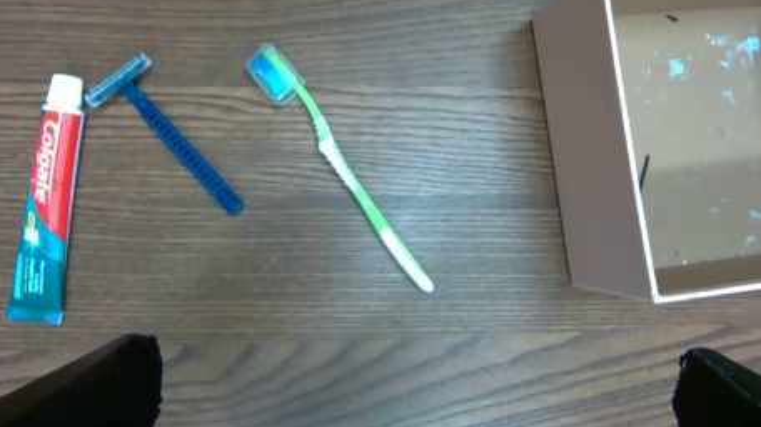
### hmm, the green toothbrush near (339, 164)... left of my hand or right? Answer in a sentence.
To bring the tool in line with the green toothbrush near (339, 164), nudge it left.

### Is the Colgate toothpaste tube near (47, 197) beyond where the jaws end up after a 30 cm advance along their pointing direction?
no

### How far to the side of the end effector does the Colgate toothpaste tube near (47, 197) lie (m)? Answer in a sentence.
Measured sideways from the fingers, the position of the Colgate toothpaste tube near (47, 197) is 0.212 m left.

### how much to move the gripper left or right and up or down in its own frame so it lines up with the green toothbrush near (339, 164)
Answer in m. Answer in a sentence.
To line the gripper up with the green toothbrush near (339, 164) in its own frame, it should move 0.048 m left and 0.072 m down.

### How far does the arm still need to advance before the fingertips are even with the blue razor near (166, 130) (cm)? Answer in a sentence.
For the fingertips to be even with the blue razor near (166, 130), the arm must advance 23.9 cm.

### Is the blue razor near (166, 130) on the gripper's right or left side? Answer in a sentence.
Relative to the end effector, the blue razor near (166, 130) falls on the left.

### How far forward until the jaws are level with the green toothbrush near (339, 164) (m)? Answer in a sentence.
Along the tool axis, the green toothbrush near (339, 164) sits beyond the tool tip by 0.239 m.

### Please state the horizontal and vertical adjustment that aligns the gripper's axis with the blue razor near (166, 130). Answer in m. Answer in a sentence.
In the tool frame, pointing the fingers straight at the blue razor near (166, 130) calls for a shift of 0.153 m left and 0.050 m down.

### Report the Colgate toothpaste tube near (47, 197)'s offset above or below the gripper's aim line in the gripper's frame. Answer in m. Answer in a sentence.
The up/down move of the end effector in its own frame that lines it up with the Colgate toothpaste tube near (47, 197) is 0.076 m down.

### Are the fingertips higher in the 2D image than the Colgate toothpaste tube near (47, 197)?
No.

